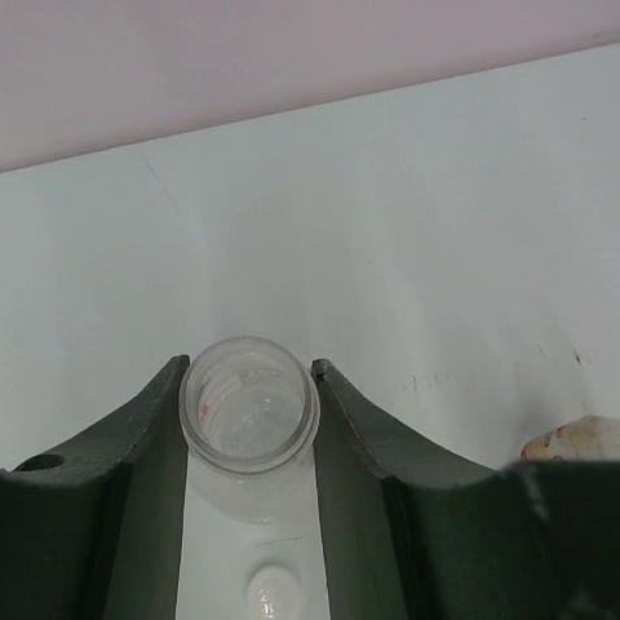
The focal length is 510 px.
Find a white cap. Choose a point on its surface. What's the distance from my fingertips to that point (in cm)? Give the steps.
Where the fingertips would meet: at (252, 370), depth ~ 14.9 cm
White cap: at (274, 590), depth ~ 29.3 cm
Ahead = object depth - fingertip depth = 29.3 - 14.9 = 14.4 cm
Right of the fingertips ~ 1.2 cm
Down from the fingertips ~ 14.5 cm
Total distance = sqrt(ahead**2 + right**2 + down**2) = sqrt(14.4**2 + 1.2**2 + 14.5**2) = 20.5 cm
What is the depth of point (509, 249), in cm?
35.2
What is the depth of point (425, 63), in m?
0.405
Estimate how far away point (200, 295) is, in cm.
35.9
